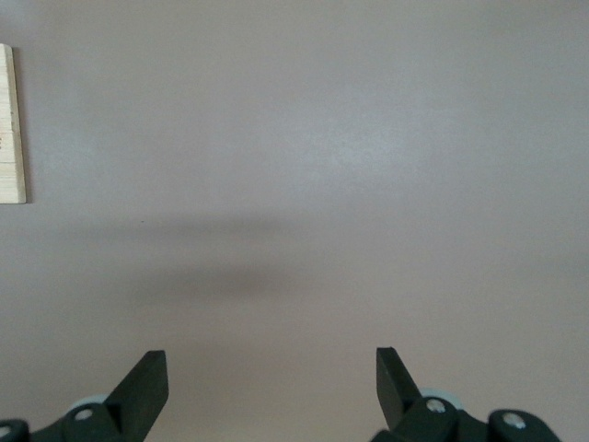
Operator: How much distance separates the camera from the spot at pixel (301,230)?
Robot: 57.6 cm.
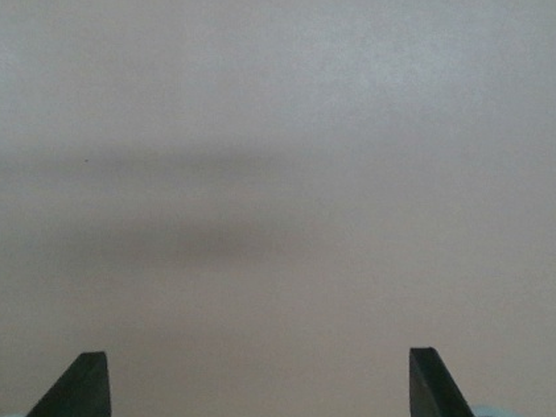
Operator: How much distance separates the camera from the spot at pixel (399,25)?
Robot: 53.6 cm.
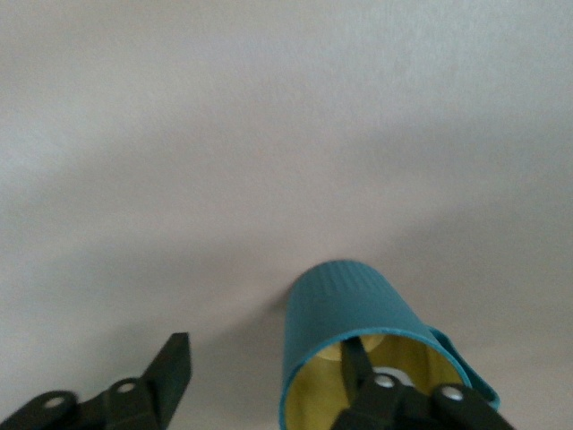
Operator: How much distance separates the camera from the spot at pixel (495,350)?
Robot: 24.2 cm.
